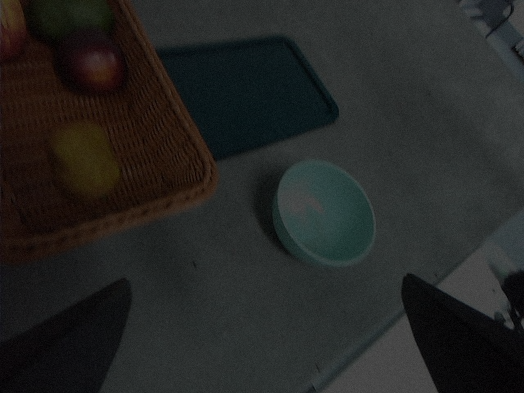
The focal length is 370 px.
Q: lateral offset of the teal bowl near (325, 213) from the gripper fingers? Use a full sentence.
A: Relative to the jaws, the side-to-side position of the teal bowl near (325, 213) is 2.7 inches to the right.
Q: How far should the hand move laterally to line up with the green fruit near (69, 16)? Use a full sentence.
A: To line the gripper up with the green fruit near (69, 16), it needs to move 7.7 inches to the left.
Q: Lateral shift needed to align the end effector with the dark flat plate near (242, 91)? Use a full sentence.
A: The left-right offset of the dark flat plate near (242, 91) with respect to the end effector is 1.4 inches to the left.
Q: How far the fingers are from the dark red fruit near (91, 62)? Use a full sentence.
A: The distance from the fingertips to the dark red fruit near (91, 62) is 12.7 inches.
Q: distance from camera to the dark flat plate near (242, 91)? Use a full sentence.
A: The camera depth at the dark flat plate near (242, 91) is 19.4 inches.
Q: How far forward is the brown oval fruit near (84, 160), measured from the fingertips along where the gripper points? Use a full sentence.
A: In the pointing direction, the distance still to close between the jaws and the brown oval fruit near (84, 160) is 7.7 inches.
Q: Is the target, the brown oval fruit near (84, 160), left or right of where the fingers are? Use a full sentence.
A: Compared with the jaws, the brown oval fruit near (84, 160) is off to the left.
